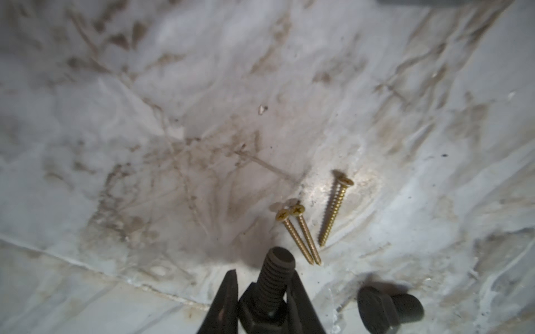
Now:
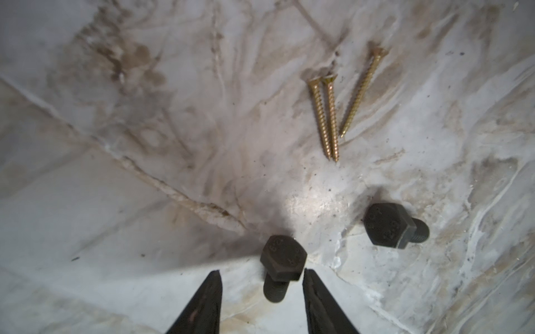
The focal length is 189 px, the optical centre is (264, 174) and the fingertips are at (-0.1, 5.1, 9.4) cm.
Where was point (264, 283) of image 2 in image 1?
out of view
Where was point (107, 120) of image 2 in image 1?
[125, 265]
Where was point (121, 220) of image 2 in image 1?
[151, 320]
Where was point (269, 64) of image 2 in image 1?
[240, 207]
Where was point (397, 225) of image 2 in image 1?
[382, 322]
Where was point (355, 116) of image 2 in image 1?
[332, 227]
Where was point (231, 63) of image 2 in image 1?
[207, 213]
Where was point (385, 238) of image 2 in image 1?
[373, 329]
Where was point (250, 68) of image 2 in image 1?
[224, 213]
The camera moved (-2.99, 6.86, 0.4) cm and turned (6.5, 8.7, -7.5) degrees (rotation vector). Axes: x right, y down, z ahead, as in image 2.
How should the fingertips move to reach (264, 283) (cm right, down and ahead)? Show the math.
In image 1: out of view, so can't triangulate
Depth: about 11.0 cm
Right of the camera: about 0.0 cm
Down from the camera: about 5.9 cm
From the fingertips = (right, down, depth) - fingertips = (0.0, 5.9, 11.0) - (-0.1, 5.1, 9.4) = (0.1, 0.8, 1.6) cm
Is that point where the fingertips would close? maybe
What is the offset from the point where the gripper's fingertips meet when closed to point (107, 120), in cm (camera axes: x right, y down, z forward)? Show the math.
In image 1: (125, 265)
Lens distortion: small
With the camera's turn undone = (125, 265) rotated by (-6.5, -8.7, 7.5) degrees = (48, 284)
Parallax in y = 284 - 120 = 164 px
Pixels from centre = 284 - 174 = 110 px
Depth = (focal length * move down - pixels from centre * move ahead) / parallax = (189 * 6.86 - 110 * 0.4) / 164 = (1296.54 - 44) / 164 = 1252.54 / 164 = 7.6 cm
Right of the camera = (x - centre x) * depth / focal length = (107 - 264) * 7.6 / 189 = -6.3 cm
Down from the camera = (y - centre y) * depth / focal length = (120 - 174) * 7.6 / 189 = -2.2 cm
From the fingertips = (right, down, depth) - fingertips = (-6.3, -2.2, 7.6) - (-0.1, 5.1, 9.4) = (-6.2, -7.3, -1.8) cm
Is that point where the fingertips would close? no
